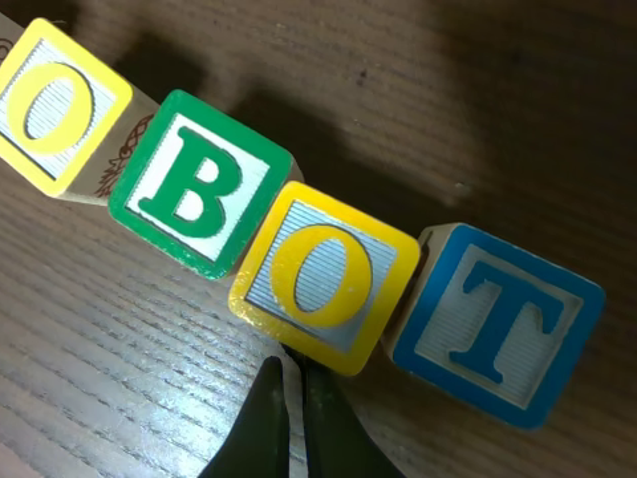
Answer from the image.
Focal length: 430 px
the cube @ 206,173_width ... 3 cm
breadth of the block @ 328,267 ... 3 cm
